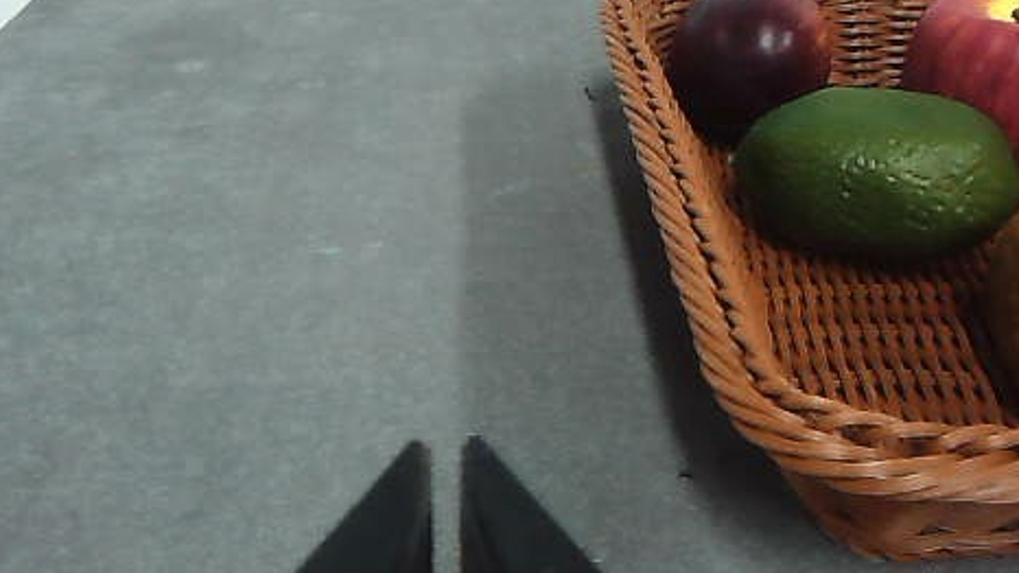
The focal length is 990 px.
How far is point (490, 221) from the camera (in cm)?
38.5
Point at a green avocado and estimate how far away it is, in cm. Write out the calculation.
Pixel: (860, 173)
Edge pixels: (877, 88), (877, 259)
Apparent span = 259 − 88 = 171 px
Real span ≈ 5.4 cm
Depth = focal length × real span ÷ apparent span = 990 × 5.4 ÷ 171 = 31.3 cm
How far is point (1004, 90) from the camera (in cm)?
31.8
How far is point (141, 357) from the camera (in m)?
0.328
